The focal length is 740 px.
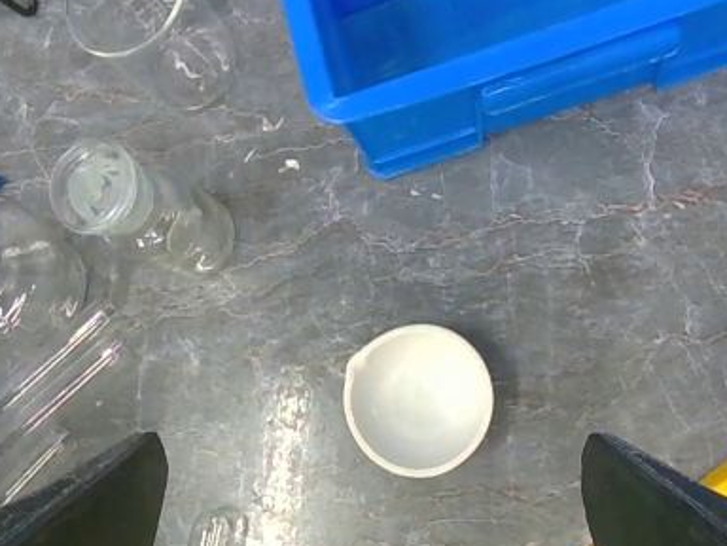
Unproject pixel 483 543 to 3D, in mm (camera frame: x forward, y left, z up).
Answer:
(318, -54, -120)

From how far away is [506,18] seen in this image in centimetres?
35.8

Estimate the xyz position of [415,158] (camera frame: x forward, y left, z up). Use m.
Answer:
(0.348, -0.024, 0.052)

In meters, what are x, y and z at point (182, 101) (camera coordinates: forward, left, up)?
(0.396, 0.094, 0.088)

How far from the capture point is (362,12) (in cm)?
37.4

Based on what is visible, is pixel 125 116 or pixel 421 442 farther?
pixel 125 116

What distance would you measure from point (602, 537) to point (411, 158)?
0.790 ft

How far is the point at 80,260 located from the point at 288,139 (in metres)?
0.125

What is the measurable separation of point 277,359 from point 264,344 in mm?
10

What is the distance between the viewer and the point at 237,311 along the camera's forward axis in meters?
0.366

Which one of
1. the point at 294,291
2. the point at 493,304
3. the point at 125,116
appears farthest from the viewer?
the point at 125,116

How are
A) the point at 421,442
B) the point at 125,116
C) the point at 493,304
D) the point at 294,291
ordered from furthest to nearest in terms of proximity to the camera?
1. the point at 125,116
2. the point at 294,291
3. the point at 493,304
4. the point at 421,442

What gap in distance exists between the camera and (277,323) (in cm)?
36.0

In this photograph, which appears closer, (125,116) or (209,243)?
(209,243)

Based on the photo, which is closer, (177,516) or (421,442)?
(421,442)

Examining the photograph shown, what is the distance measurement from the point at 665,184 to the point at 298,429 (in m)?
0.202

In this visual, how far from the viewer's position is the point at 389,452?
0.317 m

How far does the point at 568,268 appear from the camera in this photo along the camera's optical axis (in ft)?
1.096

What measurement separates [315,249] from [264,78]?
0.094 meters

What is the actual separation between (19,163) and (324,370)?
208 millimetres

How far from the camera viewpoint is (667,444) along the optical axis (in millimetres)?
309

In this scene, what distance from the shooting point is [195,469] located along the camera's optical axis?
356mm

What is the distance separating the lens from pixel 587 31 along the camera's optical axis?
26.5 centimetres
